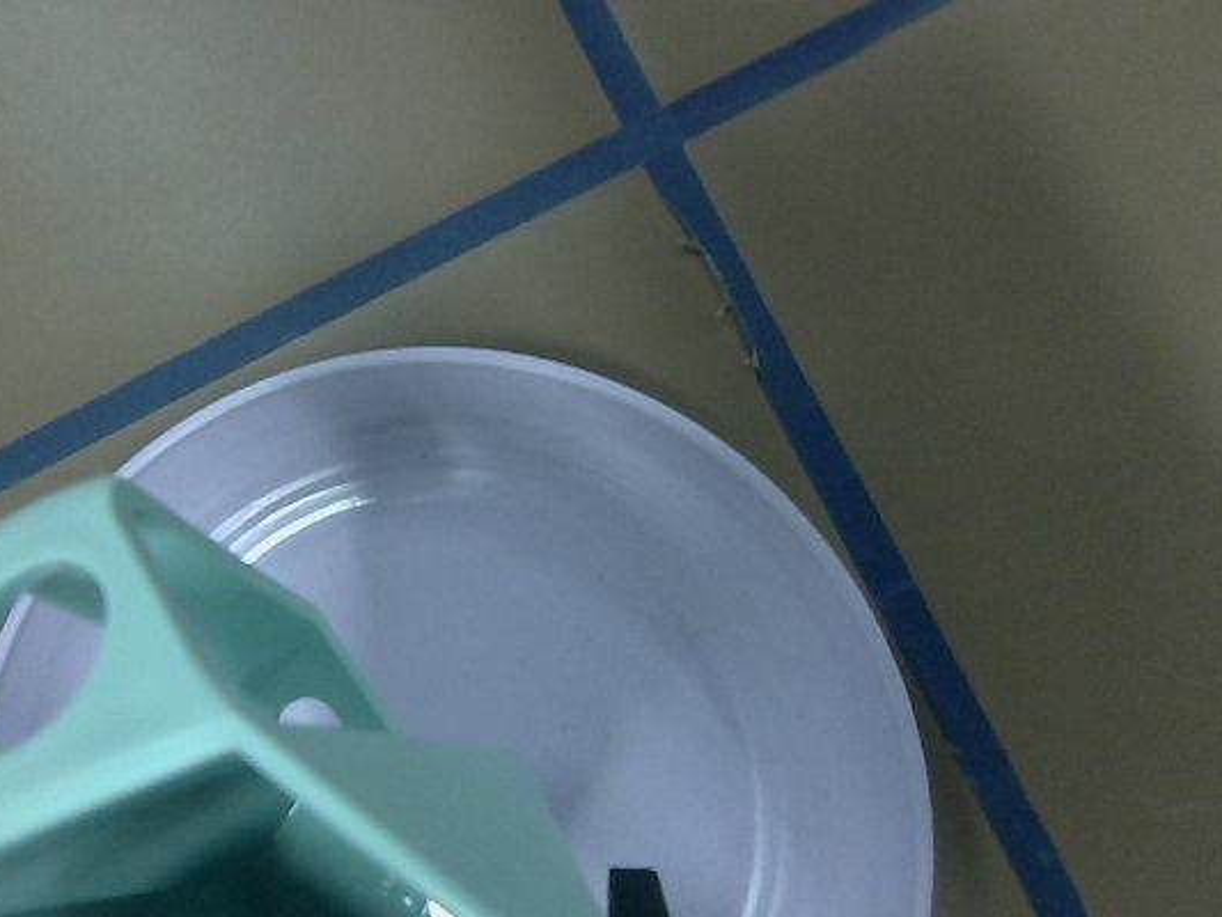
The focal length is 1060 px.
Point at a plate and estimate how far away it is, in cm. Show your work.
Position in the image: (555, 574)
Edges: (310, 367), (930, 901)
Apparent size = √((930 - 310)² + (901 - 367)²) = 818 px
Physical size ≈ 16.5 cm
Distance from the camera = focal length × physical size / apparent size = 1060 × 16.5 / 818 = 21.4 cm
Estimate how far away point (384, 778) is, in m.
0.113
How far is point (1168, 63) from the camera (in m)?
0.235
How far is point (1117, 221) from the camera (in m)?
0.234
